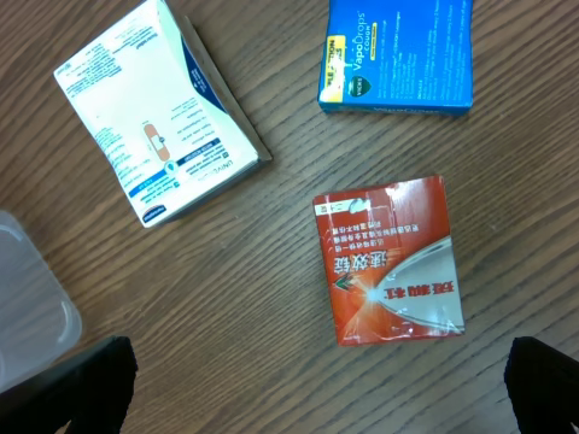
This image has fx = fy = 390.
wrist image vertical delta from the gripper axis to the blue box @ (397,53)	63 mm up
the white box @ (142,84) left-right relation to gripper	left
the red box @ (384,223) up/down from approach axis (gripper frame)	21 mm down
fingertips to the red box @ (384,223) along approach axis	121 mm
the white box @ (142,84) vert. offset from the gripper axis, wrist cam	47 mm up
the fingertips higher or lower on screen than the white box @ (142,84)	lower
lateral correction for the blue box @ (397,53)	right
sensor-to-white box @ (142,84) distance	220 mm
